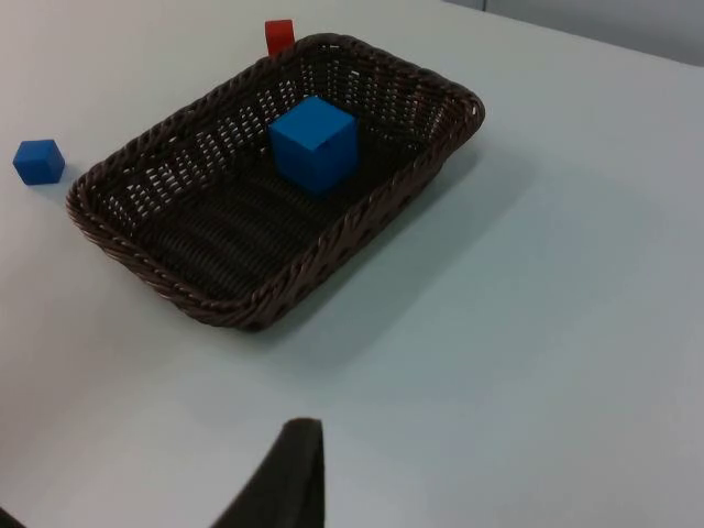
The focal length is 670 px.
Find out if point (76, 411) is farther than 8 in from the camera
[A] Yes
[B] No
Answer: A
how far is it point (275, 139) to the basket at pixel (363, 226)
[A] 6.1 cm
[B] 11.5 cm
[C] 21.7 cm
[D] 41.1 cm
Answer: B
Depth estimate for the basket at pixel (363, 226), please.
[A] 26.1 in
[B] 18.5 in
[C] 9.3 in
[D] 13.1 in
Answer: B
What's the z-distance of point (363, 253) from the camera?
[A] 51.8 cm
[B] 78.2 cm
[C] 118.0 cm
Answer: A
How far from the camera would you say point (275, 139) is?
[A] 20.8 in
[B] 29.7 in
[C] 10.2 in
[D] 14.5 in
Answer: A
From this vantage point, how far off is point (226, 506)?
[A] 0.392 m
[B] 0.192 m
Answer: A
